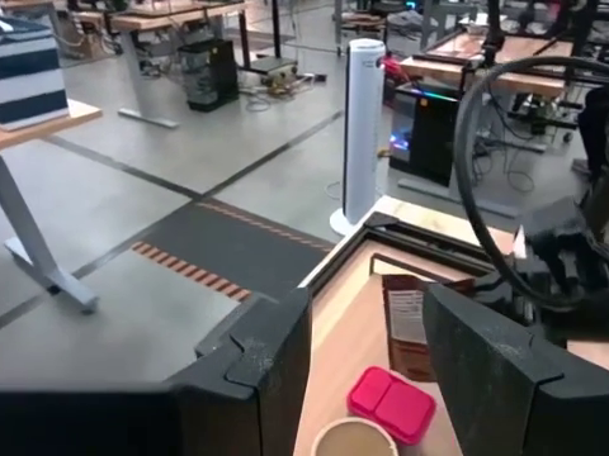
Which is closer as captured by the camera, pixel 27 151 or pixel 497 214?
pixel 497 214

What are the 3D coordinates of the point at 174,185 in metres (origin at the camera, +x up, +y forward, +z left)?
(0.274, 2.714, 0.834)

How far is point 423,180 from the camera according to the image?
8.598 feet

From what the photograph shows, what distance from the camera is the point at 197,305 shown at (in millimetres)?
1816

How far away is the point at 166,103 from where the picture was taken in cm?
398.0

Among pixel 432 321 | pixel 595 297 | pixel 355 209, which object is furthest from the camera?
pixel 355 209

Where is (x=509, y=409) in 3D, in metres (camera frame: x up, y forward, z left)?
(-0.029, 0.062, -0.032)

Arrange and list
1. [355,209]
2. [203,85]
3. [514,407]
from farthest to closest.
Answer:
[203,85], [355,209], [514,407]

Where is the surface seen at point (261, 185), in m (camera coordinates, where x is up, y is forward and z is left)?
(0.274, 2.689, 0.270)

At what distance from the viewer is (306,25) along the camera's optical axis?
215.14 inches

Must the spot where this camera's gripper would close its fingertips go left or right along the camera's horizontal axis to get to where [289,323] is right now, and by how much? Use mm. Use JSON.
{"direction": "left", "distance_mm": 20}

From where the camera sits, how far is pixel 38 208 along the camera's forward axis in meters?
2.514

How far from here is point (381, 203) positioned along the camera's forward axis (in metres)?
0.981

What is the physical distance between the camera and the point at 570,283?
0.877 ft

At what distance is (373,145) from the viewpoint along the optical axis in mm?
1989

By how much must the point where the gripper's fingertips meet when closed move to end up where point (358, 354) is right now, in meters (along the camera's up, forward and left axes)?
(-0.123, 0.352, -0.044)

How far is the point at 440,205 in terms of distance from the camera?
7.839 ft

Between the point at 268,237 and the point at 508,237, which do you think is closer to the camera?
the point at 508,237

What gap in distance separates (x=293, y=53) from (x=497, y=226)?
3.675 meters

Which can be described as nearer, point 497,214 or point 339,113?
point 497,214

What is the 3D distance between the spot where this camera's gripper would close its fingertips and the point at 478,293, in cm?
26.1

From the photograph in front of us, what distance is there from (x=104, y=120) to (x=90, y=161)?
2.648 feet

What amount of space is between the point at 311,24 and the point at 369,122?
4.211 m

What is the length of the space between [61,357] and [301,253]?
108.8 cm

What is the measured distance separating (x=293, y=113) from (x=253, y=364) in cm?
383.0

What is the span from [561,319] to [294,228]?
2.026 metres

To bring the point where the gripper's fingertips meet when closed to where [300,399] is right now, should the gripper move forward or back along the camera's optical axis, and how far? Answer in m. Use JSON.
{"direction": "back", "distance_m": 0.036}
